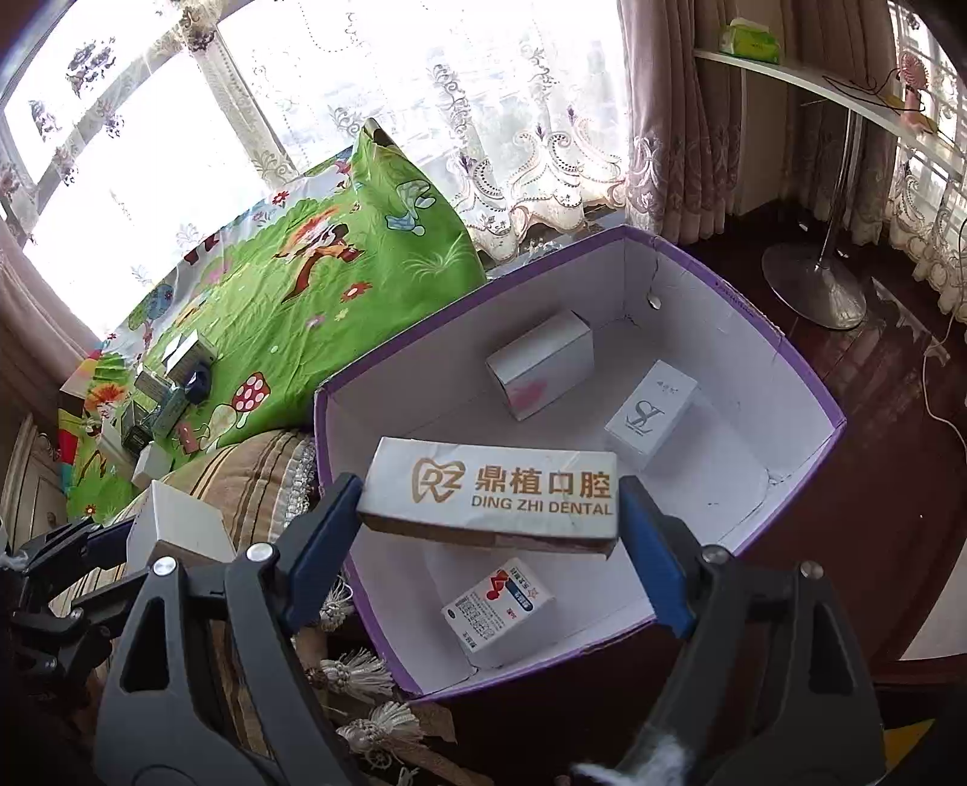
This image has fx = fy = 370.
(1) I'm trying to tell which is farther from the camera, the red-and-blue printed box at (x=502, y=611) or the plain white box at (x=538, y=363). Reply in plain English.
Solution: I'd go with the plain white box.
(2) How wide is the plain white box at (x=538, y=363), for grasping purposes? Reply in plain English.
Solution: Best guess: 3 inches.
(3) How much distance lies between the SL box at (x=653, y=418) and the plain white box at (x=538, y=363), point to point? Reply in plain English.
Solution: approx 4 inches
